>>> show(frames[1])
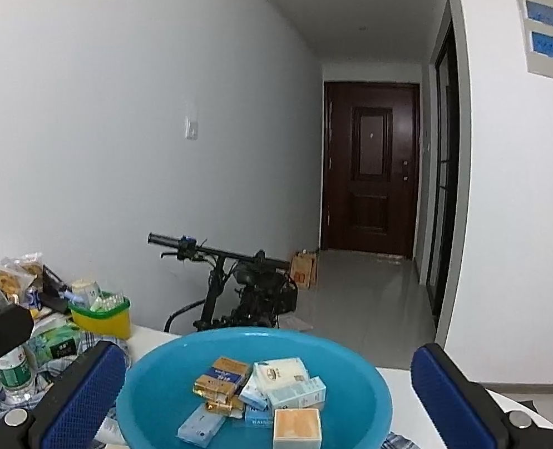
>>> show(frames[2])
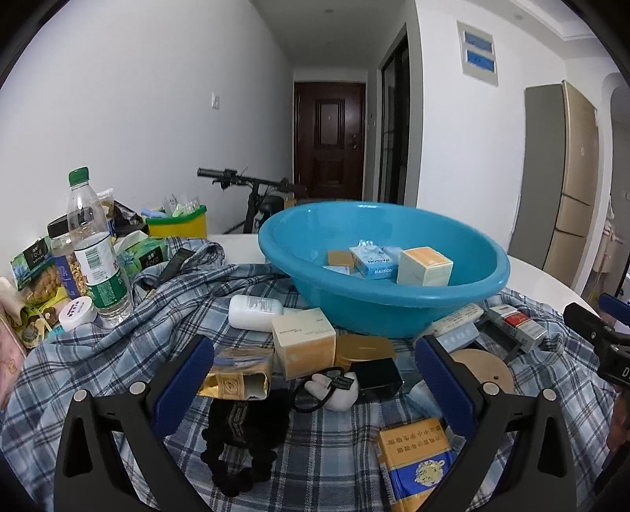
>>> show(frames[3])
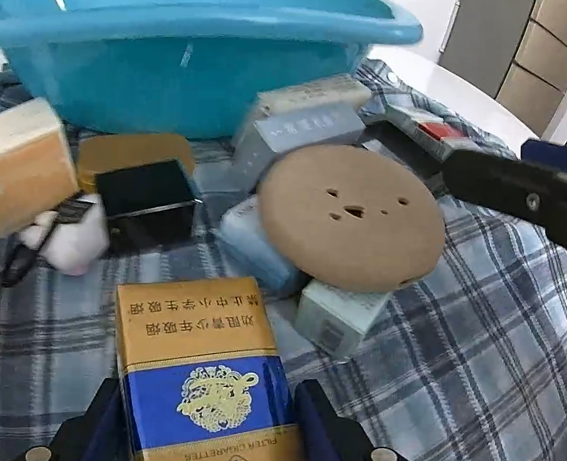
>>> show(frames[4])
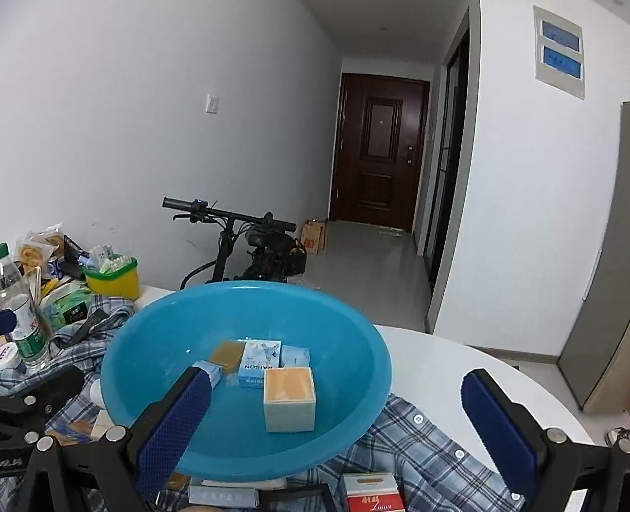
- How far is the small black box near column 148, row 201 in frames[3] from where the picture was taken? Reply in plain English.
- 0.138 metres.
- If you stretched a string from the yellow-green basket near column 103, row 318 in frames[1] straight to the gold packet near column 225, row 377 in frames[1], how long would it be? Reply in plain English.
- Looks like 0.311 metres.
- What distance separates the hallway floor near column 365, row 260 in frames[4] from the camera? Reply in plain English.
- About 2.954 metres from the camera.
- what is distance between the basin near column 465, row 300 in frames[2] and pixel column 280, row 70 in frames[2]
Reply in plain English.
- It comes to 3.401 metres.
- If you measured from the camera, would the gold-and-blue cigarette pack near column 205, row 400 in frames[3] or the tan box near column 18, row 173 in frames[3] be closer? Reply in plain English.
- Looks like the gold-and-blue cigarette pack.
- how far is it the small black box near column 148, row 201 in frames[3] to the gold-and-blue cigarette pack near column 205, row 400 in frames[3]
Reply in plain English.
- Estimated: 0.083 metres.
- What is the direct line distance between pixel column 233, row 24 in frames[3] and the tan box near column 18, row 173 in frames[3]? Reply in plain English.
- It comes to 0.114 metres.
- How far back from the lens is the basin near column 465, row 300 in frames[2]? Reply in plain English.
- The camera is 0.170 metres from the basin near column 465, row 300 in frames[2].
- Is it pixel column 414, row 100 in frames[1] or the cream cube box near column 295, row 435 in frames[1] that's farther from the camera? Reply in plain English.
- Pixel column 414, row 100 in frames[1] is further away.
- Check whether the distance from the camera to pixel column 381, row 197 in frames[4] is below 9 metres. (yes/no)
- yes
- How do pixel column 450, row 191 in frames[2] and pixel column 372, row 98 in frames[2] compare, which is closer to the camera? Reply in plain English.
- The closer one is pixel column 450, row 191 in frames[2].
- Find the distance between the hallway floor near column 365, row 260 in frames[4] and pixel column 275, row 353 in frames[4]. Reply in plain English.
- roughly 2.590 metres
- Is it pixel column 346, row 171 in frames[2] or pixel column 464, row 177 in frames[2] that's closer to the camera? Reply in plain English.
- Pixel column 464, row 177 in frames[2] is closer to the camera.
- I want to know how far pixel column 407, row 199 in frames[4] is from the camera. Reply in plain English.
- About 4.019 metres.
